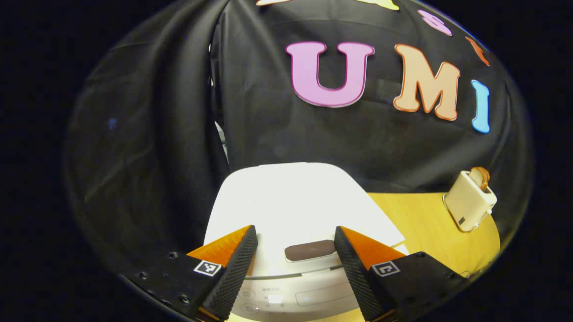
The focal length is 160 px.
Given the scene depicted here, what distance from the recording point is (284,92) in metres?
0.582

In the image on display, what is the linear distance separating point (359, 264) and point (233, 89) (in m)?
0.678

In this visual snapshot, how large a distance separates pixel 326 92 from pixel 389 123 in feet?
0.927

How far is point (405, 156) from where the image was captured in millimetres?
546

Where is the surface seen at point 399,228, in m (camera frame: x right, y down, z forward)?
(0.353, 0.242, 0.362)

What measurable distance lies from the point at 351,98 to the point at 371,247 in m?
0.574

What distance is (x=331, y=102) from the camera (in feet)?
1.810

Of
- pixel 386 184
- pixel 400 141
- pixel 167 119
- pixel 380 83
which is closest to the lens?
pixel 167 119

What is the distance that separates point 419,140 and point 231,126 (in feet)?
2.658

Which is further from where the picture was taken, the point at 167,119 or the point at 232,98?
the point at 232,98

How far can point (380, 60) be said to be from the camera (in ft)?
1.286

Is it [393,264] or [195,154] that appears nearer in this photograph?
[393,264]

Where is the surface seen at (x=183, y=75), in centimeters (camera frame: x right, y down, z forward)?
(-36.6, -33.5, 38.6)

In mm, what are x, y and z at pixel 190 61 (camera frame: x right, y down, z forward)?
(-355, -409, 381)

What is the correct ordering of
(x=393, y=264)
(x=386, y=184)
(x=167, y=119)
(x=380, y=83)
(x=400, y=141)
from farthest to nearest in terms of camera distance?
1. (x=386, y=184)
2. (x=400, y=141)
3. (x=380, y=83)
4. (x=167, y=119)
5. (x=393, y=264)

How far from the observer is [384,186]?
650 mm

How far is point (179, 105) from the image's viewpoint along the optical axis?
1.385ft

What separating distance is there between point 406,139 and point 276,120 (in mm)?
557

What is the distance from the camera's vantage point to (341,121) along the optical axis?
1.886 ft

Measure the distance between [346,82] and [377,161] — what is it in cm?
39.1

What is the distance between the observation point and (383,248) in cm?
8.8

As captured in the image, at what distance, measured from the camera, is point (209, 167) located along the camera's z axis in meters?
0.606

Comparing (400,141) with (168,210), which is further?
(400,141)
